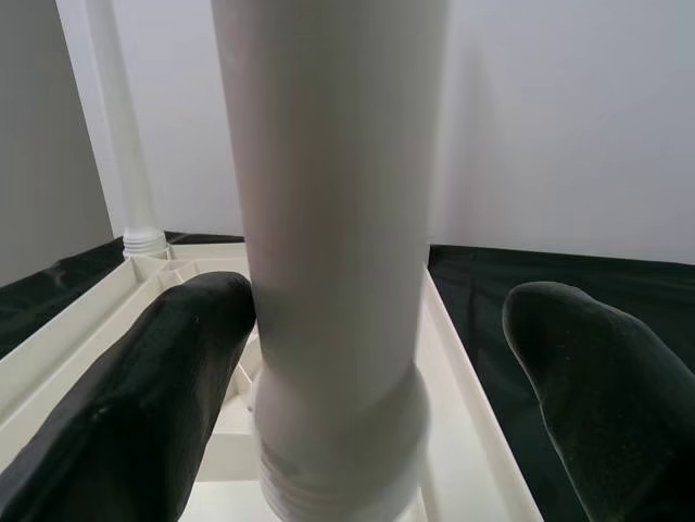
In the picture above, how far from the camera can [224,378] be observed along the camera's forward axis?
8.2cm

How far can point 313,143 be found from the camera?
0.06 meters

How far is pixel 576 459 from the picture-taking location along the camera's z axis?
2.90 inches

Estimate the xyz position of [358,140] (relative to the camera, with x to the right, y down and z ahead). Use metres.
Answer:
(0.002, -0.016, 0.061)

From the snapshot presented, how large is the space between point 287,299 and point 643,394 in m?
0.06

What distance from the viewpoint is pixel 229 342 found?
0.08 m

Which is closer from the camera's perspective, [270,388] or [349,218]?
[349,218]

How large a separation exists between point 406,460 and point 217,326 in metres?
0.05

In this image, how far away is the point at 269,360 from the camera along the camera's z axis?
0.09 metres

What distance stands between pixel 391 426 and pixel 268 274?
0.04 meters

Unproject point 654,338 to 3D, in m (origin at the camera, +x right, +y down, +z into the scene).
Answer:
(0.052, 0.014, 0.073)

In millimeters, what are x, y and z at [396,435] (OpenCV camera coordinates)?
(10, 35, 85)

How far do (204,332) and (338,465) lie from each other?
0.04m

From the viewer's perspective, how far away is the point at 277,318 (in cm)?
8.2

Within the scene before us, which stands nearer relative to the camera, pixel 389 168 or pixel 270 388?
pixel 389 168

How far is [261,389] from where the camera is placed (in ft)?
0.32

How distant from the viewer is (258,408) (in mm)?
95

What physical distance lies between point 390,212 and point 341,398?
0.04 m

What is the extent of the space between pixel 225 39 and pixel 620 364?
3.09 inches

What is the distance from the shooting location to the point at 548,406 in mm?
84
